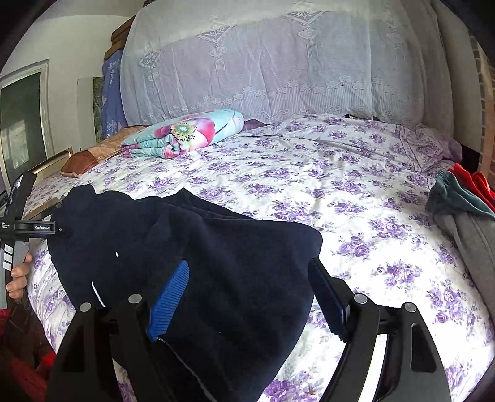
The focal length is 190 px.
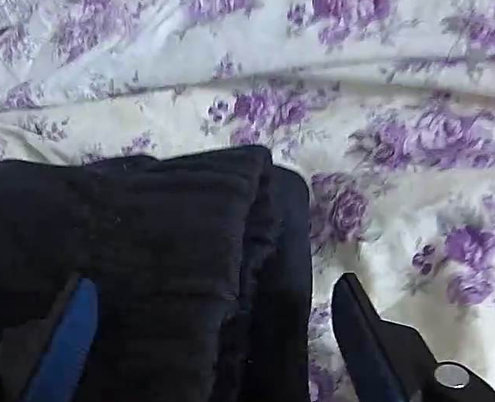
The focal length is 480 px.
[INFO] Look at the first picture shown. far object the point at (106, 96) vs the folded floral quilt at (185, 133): the point at (106, 96)
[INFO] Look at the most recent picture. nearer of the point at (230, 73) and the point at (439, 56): the point at (439, 56)
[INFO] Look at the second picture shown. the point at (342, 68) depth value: 21.8 centimetres
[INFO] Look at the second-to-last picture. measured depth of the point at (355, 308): 6.3 centimetres
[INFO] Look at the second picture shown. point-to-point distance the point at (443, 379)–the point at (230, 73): 19.9 centimetres
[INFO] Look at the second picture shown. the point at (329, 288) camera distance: 16.6 centimetres
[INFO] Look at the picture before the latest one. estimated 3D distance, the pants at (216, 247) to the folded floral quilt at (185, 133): 51.1 centimetres
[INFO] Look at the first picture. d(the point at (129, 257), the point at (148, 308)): 16.5 centimetres
